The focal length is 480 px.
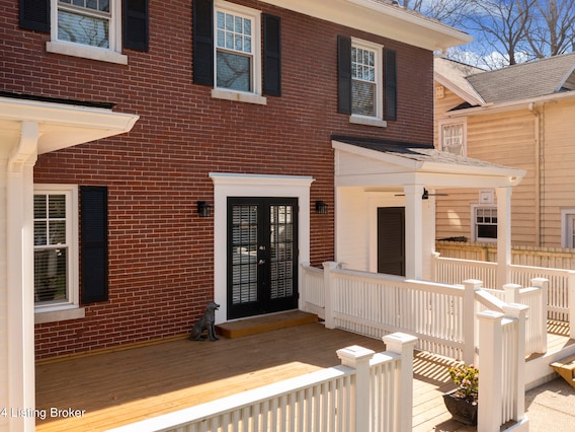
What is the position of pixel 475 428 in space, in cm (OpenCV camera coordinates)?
(192, 216, 486)

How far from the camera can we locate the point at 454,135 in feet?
49.9

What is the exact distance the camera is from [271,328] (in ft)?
26.3

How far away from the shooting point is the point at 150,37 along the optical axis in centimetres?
725

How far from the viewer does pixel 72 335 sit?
664cm

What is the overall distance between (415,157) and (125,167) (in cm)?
463

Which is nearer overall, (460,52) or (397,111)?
(397,111)

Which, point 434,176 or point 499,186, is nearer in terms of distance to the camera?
point 434,176

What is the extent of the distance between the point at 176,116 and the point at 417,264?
450 cm

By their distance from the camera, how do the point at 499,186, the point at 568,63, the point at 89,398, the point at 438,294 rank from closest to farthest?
the point at 89,398
the point at 438,294
the point at 499,186
the point at 568,63

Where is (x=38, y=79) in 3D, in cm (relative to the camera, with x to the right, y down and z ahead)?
(-327, -179, 634)

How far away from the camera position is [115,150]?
6970 millimetres

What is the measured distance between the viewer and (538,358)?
266 inches

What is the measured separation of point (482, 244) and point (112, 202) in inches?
344

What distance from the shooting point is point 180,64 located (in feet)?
24.8

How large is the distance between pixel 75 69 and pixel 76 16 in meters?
0.77

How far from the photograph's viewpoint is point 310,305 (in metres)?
8.87

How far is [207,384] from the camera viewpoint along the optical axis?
18.4 ft

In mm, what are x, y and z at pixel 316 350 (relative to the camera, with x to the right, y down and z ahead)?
(422, 1959, 6987)

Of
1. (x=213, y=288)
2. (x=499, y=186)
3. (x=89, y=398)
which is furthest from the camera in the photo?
(x=499, y=186)

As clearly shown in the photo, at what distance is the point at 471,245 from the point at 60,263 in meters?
9.31

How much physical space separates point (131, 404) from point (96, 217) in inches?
111

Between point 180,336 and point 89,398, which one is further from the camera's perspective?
point 180,336
